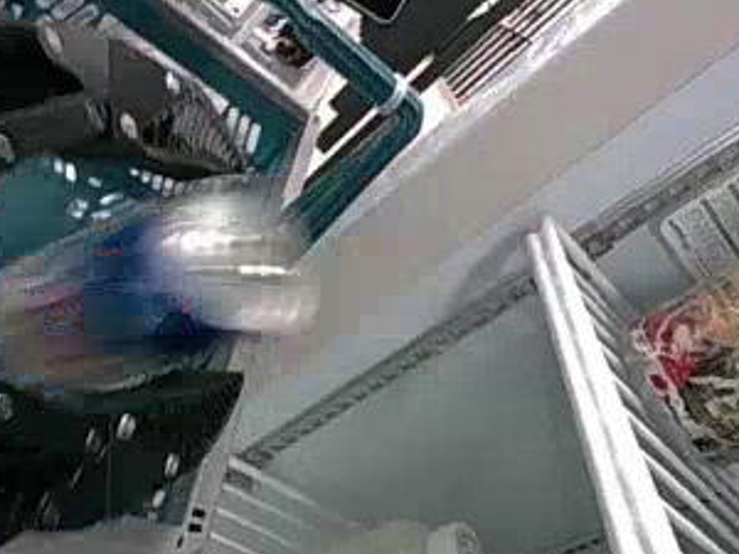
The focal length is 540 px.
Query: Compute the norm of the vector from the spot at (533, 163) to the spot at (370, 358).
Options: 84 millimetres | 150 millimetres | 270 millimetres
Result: 150 millimetres
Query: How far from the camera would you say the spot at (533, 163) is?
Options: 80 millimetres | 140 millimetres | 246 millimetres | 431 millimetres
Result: 246 millimetres
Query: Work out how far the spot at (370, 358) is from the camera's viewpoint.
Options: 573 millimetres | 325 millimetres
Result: 325 millimetres
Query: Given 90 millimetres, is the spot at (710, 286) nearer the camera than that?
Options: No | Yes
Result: No
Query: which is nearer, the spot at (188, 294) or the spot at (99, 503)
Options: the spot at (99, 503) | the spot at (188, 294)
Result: the spot at (99, 503)
